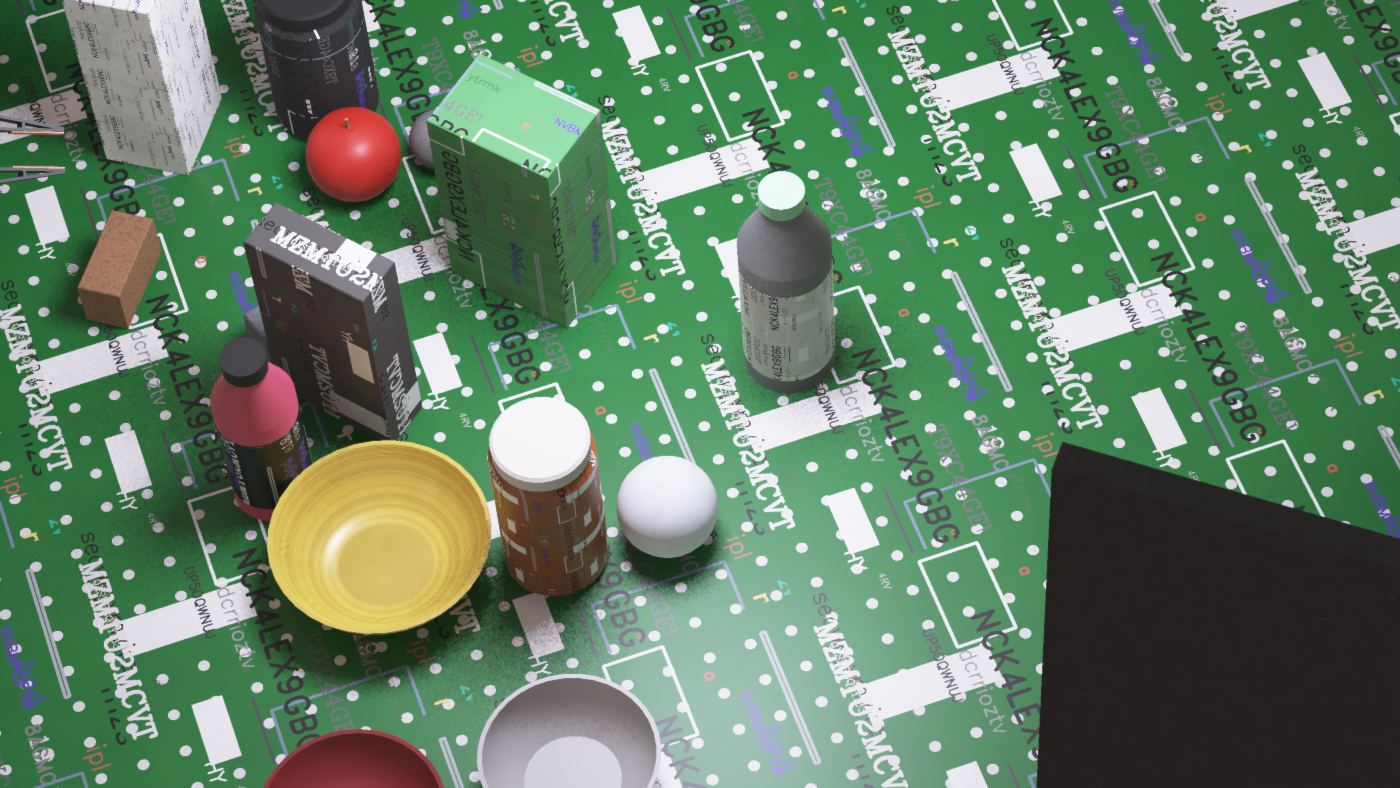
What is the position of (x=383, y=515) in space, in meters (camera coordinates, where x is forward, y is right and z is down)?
(2.719, -0.210, 0.081)

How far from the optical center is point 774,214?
261.8 centimetres

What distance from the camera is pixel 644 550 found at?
8.760ft

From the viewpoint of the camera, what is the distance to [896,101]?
289.3 cm

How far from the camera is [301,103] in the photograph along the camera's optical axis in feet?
9.368

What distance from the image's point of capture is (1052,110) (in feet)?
9.456

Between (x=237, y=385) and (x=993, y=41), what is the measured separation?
639mm

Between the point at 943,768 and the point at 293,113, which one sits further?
the point at 293,113

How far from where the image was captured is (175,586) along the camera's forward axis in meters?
2.702

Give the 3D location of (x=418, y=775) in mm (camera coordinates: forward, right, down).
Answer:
(2598, -179, 242)

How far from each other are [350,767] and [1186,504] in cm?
108.0

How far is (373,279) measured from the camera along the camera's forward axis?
2.618 m

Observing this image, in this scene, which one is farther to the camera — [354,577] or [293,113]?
[293,113]

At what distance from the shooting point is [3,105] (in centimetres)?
292.8

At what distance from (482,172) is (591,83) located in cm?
24.1

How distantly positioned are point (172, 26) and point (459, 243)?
0.803 ft

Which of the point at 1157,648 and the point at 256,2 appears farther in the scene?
the point at 256,2
